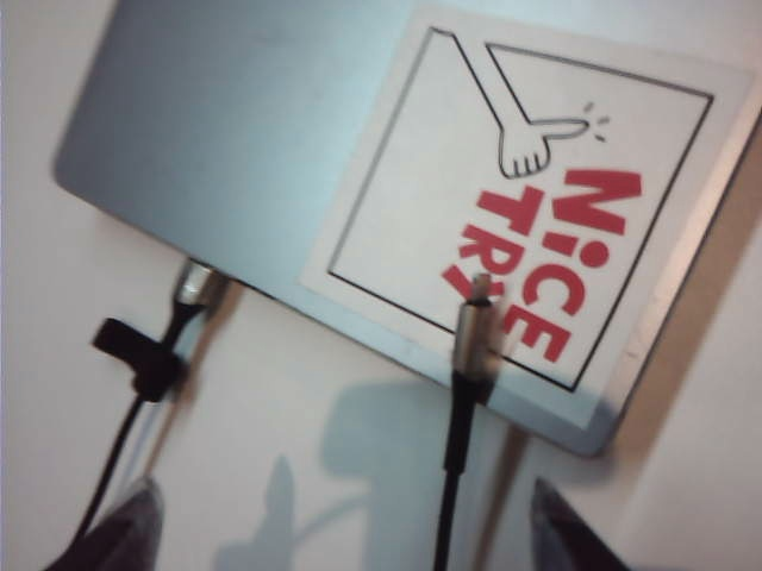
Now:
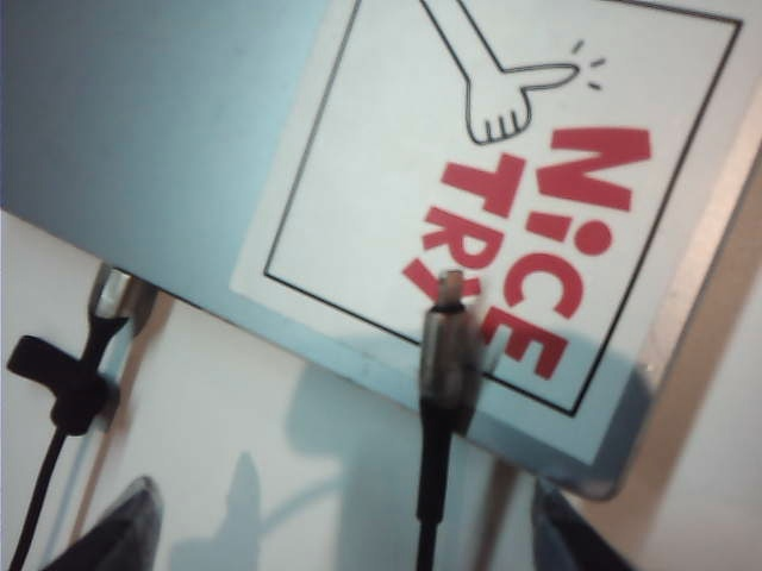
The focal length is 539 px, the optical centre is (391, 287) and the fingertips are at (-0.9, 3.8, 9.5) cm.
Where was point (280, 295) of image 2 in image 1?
[341, 290]
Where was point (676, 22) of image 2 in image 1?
[664, 93]
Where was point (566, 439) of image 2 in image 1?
[566, 410]
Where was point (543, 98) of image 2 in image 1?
[560, 145]
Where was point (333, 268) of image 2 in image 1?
[386, 270]
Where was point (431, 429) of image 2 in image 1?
[460, 397]
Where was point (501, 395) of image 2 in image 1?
[517, 374]
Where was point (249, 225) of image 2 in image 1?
[318, 233]
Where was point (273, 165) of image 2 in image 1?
[340, 187]
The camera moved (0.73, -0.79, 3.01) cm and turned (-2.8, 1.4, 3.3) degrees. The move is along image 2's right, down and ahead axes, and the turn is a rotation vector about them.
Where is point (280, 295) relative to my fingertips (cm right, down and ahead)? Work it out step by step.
Match in image 1: (341, 290)
Lens distortion: small
With the camera's turn undone = (341, 290) rotated by (2.8, -1.4, -3.3) degrees = (327, 267)
Parallax in x = 327 - 280 = 47 px
Pixels from centre = 327 - 391 = -64 px
Depth = (focal length · move right - pixels from centre · move ahead) / parallax = (539 · 0.73 - (-64) · 3.01) / 47 = (393.47 - (-192.64)) / 47 = 586.11 / 47 = 12.5 cm
Right of the camera = (x - centre x) · depth / focal length = (280 - 391) · 12.5 / 539 = -2.6 cm
Down from the camera = (y - centre y) · depth / focal length = (295 - 287) · 12.5 / 539 = 0.2 cm
From the fingertips = (right, down, depth) - fingertips = (-2.6, 0.2, 12.5) - (-0.9, 3.8, 9.5) = (-1.7, -3.6, 3.0) cm
Would closing now pinch that exact spot? no
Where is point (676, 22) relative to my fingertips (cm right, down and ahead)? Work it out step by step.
Match in image 1: (664, 93)
Lens distortion: small
With the camera's turn undone = (664, 93) rotated by (2.8, -1.4, -3.3) degrees = (640, 50)
Parallax in x = 640 - 676 = -36 px
Pixels from centre = 640 - 391 = 249 px
Depth = (focal length · move right - pixels from centre · move ahead) / parallax = (539 · 0.73 - 249 · 3.01) / (-36) = (393.47 - 749.49) / (-36) = -356.02 / (-36) = 9.9 cm
Right of the camera = (x - centre x) · depth / focal length = (676 - 391) · 9.9 / 539 = 5.2 cm
Down from the camera = (y - centre y) · depth / focal length = (22 - 287) · 9.9 / 539 = -4.9 cm
From the fingertips = (right, down, depth) - fingertips = (5.2, -4.9, 9.9) - (-0.9, 3.8, 9.5) = (6.1, -8.7, 0.4) cm
Would closing now pinch that exact spot? no
